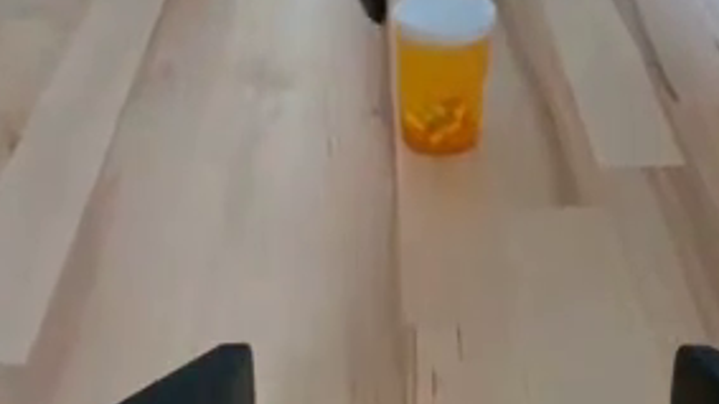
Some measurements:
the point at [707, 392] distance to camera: 9.4 cm
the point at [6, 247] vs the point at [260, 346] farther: the point at [6, 247]
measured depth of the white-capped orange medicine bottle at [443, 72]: 35.7 cm
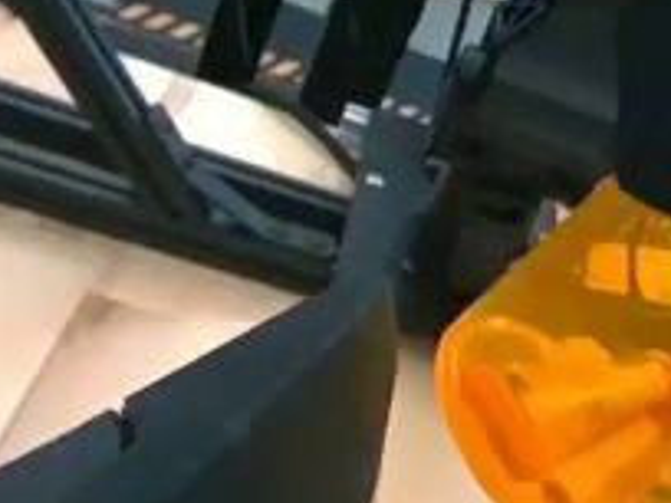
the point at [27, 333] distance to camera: 47.4 cm
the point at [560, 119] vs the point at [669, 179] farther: the point at [560, 119]
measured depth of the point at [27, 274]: 50.3 cm
